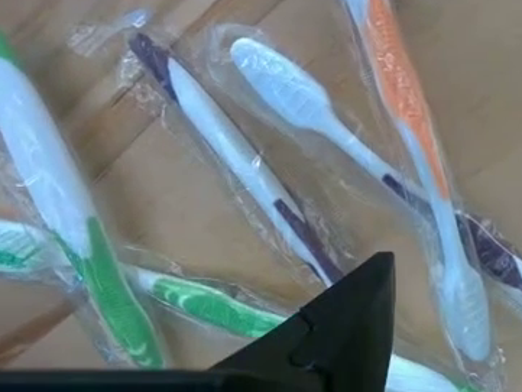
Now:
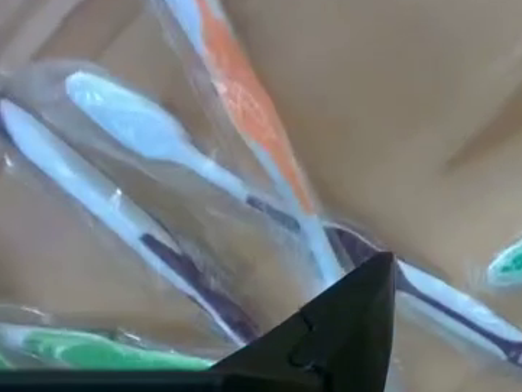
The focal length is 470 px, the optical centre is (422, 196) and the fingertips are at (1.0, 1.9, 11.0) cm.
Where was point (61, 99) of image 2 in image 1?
[226, 61]
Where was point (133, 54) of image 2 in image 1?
[297, 22]
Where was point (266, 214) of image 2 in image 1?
[399, 195]
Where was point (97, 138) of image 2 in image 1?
[251, 101]
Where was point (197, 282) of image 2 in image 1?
[318, 253]
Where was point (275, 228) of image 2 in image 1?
[406, 209]
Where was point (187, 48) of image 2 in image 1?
[347, 19]
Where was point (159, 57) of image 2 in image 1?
[321, 27]
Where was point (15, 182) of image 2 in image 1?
[167, 135]
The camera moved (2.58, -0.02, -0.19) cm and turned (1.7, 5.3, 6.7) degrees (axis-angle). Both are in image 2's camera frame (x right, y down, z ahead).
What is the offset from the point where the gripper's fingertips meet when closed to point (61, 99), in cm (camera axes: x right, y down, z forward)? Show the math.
Match in image 1: (226, 61)
Lens distortion: small
Without the rotation = (226, 61) rotated by (-1.7, -5.3, -6.7) degrees = (160, 97)
Shift in x = 160 - 61 = 99 px
Pixels from centre = 160 - 422 = -262 px
Depth = (focal length · move right - pixels from centre · move ahead) / shift = (470 · 2.58 - (-262) · (-0.19)) / 99 = (1212.6 - 49.78) / 99 = 1162.82 / 99 = 11.7 cm
Right of the camera = (x - centre x) · depth / focal length = (61 - 422) · 11.7 / 470 = -9.0 cm
Down from the camera = (y - centre y) · depth / focal length = (99 - 196) · 11.7 / 470 = -2.4 cm
From the fingertips = (right, down, depth) - fingertips = (-9.0, -2.4, 11.7) - (1.0, 1.9, 11.0) = (-10.0, -4.3, 0.7) cm
If I closed now, would that point be between the fingertips? no
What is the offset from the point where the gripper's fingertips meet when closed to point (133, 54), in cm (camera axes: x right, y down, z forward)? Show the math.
Match in image 1: (297, 22)
Lens distortion: small
Without the rotation = (297, 22) rotated by (-1.7, -5.3, -6.7) degrees = (231, 51)
Shift in x = 231 - 133 = 98 px
Pixels from centre = 231 - 422 = -191 px
Depth = (focal length · move right - pixels from centre · move ahead) / shift = (470 · 2.58 - (-191) · (-0.19)) / 98 = (1212.6 - 36.29) / 98 = 1176.31 / 98 = 12.0 cm
Right of the camera = (x - centre x) · depth / focal length = (133 - 422) · 12.0 / 470 = -7.4 cm
Down from the camera = (y - centre y) · depth / focal length = (54 - 196) · 12.0 / 470 = -3.6 cm
From the fingertips = (right, down, depth) - fingertips = (-7.4, -3.6, 12.0) - (1.0, 1.9, 11.0) = (-8.4, -5.5, 1.0) cm
If I closed now, would that point be between the fingertips? no
